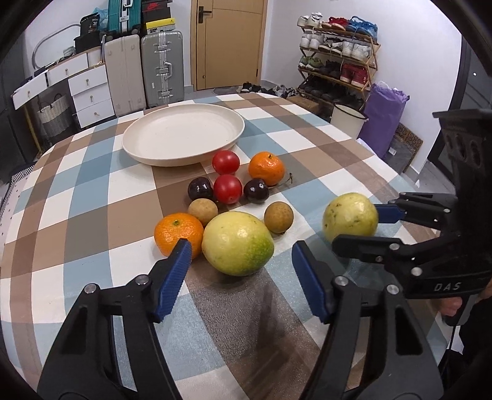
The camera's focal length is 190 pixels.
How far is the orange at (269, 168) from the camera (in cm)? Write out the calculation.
Physical size ≈ 4.1 cm
Edges: (251, 159), (283, 176)
Apparent size = √((283 - 251)² + (176 - 159)²) = 36 px
Distance = focal length × physical size / apparent size = 190 × 4.1 / 36 = 21.6 cm
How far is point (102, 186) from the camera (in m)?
0.21
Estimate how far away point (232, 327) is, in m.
0.11
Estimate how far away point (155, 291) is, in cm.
6.9
